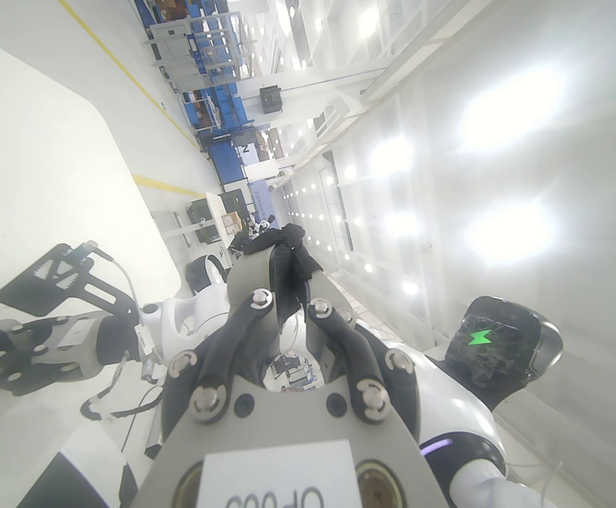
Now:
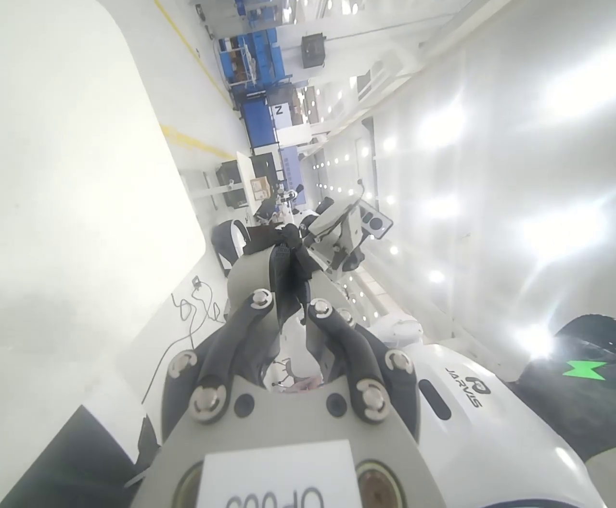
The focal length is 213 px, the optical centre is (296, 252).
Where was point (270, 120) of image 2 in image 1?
[237, 158]
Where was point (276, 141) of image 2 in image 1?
[245, 177]
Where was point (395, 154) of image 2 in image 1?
[356, 181]
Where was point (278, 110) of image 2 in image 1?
[244, 149]
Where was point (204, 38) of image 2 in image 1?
[169, 92]
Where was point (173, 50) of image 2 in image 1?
[140, 106]
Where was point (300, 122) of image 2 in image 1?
[266, 158]
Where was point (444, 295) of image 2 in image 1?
[421, 305]
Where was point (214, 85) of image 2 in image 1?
[181, 132]
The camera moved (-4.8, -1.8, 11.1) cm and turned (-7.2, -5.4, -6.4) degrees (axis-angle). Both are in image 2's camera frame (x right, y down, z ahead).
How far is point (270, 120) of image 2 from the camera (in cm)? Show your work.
Same point in image 1: (237, 158)
Lens distortion: small
Without the rotation = (237, 158) rotated by (7.2, 5.4, 6.4) degrees = (268, 121)
Disparity in x = 268 - 270 = -2 px, too small to triangulate
Depth ~ 616.6 cm
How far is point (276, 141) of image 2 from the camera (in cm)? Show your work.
Same point in image 1: (245, 177)
Lens distortion: small
Without the rotation = (245, 177) rotated by (7.2, 5.4, 6.4) degrees = (274, 143)
Disparity in x = 274 - 276 = -2 px, too small to triangulate
Depth ~ 638.8 cm
